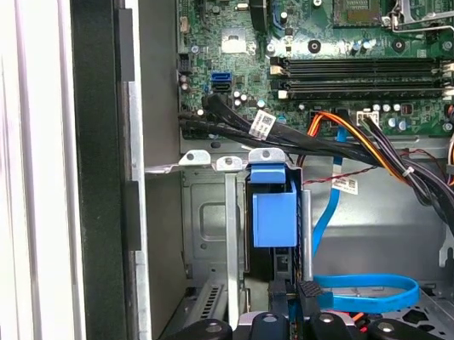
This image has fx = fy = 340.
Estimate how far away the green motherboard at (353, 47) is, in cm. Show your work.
Actual span ≈ 24.4 cm
Endpoints: (178, 47), (453, 47)
Apparent span = 453 - 178 = 275 px
Depth = focal length × actual span / apparent span = 340 × 24.4 / 275 = 30.2 cm
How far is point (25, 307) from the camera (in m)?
0.327
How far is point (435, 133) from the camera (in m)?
0.305
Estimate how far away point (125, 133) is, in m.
0.149
